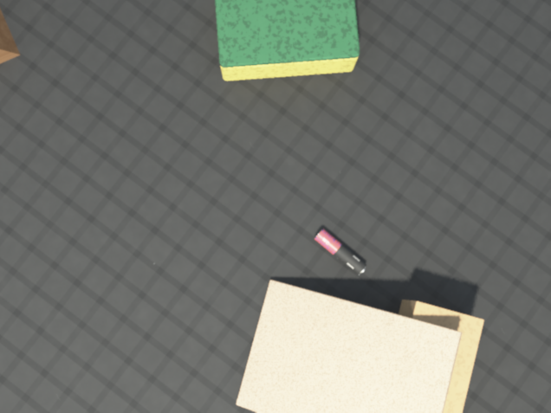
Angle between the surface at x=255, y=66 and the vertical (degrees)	3
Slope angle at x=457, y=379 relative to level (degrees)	0
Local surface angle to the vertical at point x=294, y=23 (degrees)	90
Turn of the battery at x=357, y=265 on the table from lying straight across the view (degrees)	40
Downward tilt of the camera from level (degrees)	84
